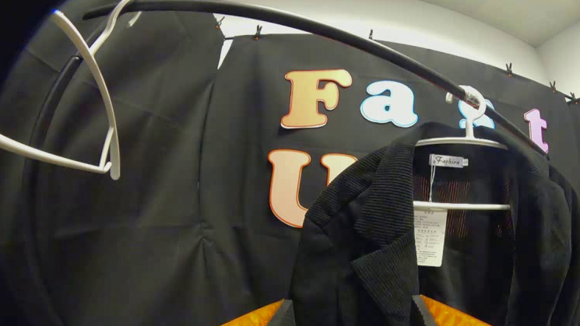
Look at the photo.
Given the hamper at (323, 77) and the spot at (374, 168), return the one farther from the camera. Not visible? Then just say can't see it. can't see it
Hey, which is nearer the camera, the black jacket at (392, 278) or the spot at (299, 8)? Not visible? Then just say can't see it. The black jacket at (392, 278)
